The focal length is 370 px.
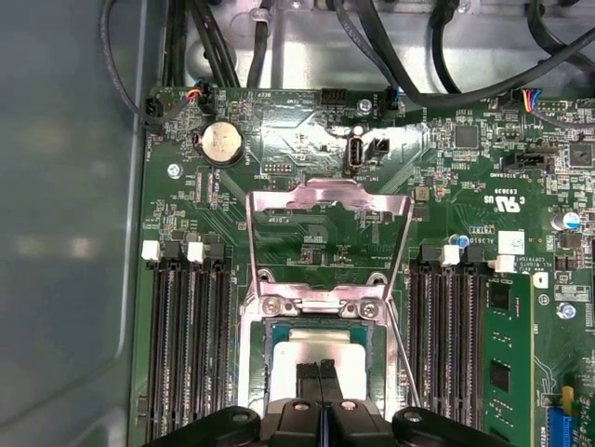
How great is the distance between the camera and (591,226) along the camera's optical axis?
182mm

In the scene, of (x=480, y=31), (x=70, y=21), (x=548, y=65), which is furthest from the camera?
(x=480, y=31)

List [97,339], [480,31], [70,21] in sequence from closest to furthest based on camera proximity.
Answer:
[70,21], [97,339], [480,31]

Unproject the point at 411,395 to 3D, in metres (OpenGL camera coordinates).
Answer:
(0.055, -0.080, -0.174)

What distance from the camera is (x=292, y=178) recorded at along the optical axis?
0.18 metres

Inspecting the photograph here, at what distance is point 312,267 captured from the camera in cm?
18.1

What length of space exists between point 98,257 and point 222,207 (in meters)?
0.06

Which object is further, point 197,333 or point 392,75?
point 197,333

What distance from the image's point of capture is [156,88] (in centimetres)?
18.8

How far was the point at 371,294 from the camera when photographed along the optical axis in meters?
0.18

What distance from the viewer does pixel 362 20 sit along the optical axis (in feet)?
0.44

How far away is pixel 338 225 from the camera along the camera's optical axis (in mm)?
183

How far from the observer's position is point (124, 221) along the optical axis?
0.567ft

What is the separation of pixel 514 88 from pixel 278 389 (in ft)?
0.60

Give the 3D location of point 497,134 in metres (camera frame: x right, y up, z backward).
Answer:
(0.103, 0.047, -0.186)

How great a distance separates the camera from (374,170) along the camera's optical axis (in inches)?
7.27

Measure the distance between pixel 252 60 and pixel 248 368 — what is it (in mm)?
164

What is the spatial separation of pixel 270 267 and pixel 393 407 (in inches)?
3.49

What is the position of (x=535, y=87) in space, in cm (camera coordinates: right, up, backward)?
(13.1, 7.6, -19.9)

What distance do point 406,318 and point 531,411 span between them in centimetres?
5.9

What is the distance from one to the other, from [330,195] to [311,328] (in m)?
0.07

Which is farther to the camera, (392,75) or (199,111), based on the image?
(199,111)
